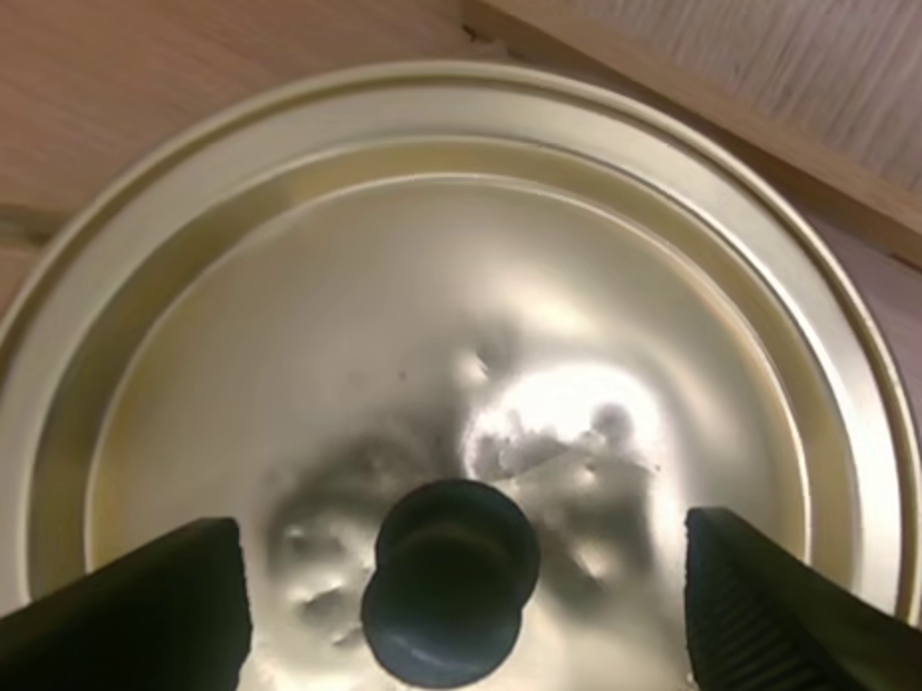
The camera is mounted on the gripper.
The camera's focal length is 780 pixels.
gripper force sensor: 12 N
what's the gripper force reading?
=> 12 N
How wide is the black knob at (453,578), so I know how far to open the claw?
=> 2.3 cm wide.
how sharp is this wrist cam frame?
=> Slightly soft and blurry
Is the black knob at (453,578) or is the lid at (602,289) the farther one from the camera?
=> The lid is deeper.
If you measured the black knob at (453,578) with a tape, what would you get along its longest side?
=> close to 3.5 cm
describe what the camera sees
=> A round, shiny gold-toned metal lid with a black knob fills most of the view, with dents and bright reflections around the knob. Dark gripper fingers show at the lower left and lower right. Wood-coloured surfaces are visible behind the lid.
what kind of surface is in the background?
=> The background is brown, wood-look surfaces, with a wooden strip at the upper right.
